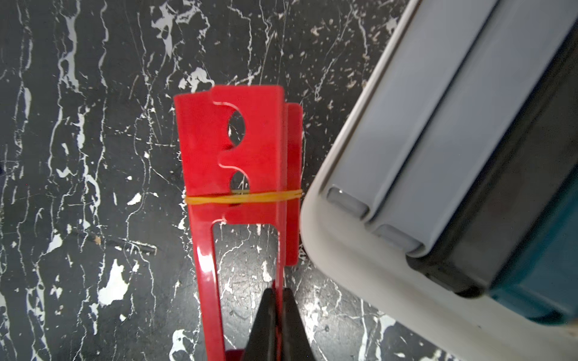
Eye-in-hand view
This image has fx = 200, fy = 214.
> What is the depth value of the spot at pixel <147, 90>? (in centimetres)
16.3 centimetres
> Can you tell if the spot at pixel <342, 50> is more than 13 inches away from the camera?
no
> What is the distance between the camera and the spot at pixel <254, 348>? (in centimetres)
6.3 centimetres
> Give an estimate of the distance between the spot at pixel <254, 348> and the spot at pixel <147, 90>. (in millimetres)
184 millimetres
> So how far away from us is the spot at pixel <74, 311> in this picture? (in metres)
0.184 metres
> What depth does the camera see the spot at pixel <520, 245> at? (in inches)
3.3 inches
